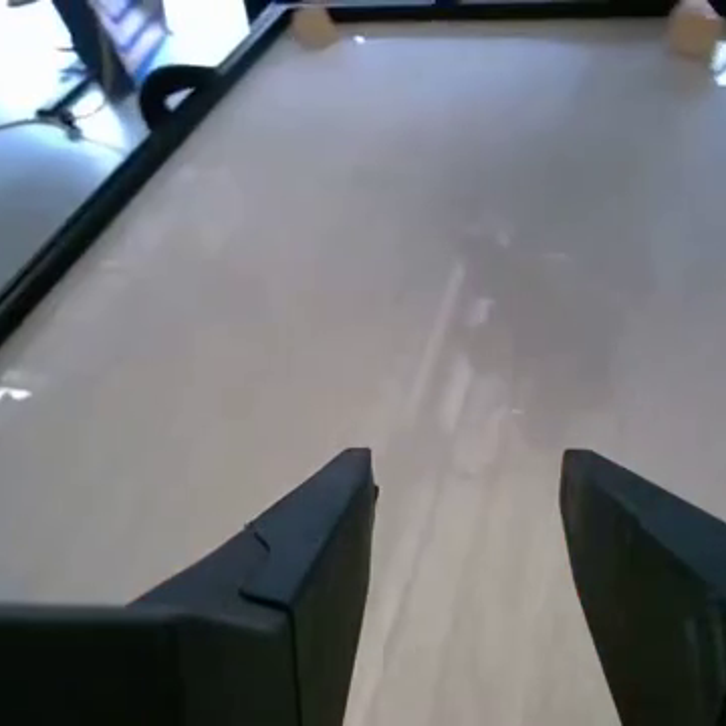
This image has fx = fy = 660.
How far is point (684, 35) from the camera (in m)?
0.526
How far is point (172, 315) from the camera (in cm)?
44.2
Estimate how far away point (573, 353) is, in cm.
36.5
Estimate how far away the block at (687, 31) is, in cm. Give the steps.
True span ≈ 3.9 cm
Opposite edges: (668, 31), (720, 31)
Span in the image = 720 - 668 = 52 px
Depth = focal length · true span / span in the image = 660 · 3.9 / 52 = 49.5 cm
